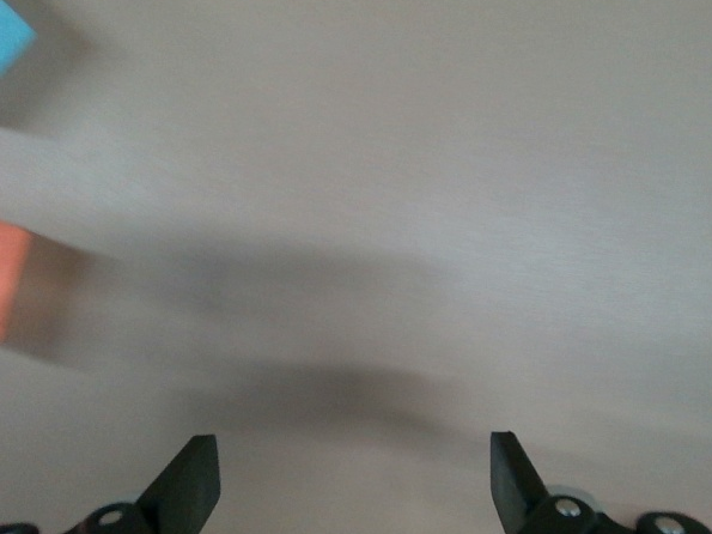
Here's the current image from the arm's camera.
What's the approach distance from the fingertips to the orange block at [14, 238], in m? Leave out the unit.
0.083
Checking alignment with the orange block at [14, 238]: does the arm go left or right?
left
